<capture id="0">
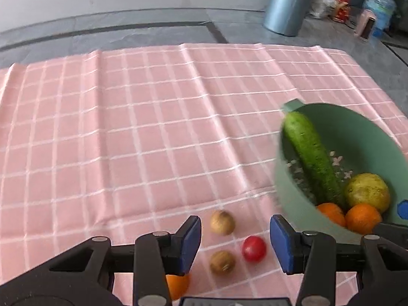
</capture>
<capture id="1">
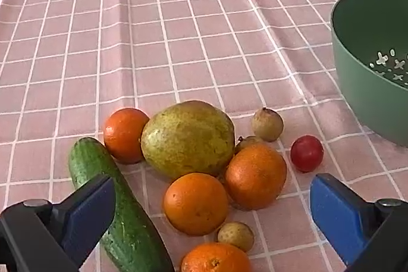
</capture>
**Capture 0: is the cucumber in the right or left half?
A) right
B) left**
A

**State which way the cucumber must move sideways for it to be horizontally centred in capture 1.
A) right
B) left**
A

